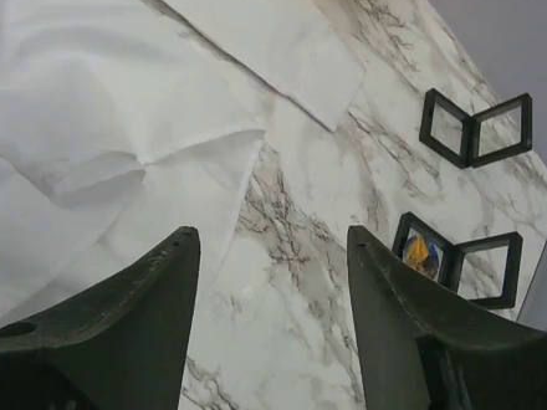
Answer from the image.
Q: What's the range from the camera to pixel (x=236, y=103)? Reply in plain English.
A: It's about 37.4 cm away.
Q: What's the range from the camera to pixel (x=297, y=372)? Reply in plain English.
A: It's about 36.9 cm away.
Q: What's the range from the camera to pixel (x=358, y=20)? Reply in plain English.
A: It's about 50.5 cm away.
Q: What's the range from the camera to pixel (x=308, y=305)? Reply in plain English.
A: It's about 38.7 cm away.
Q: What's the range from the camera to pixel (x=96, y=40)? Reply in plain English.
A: It's about 32.8 cm away.
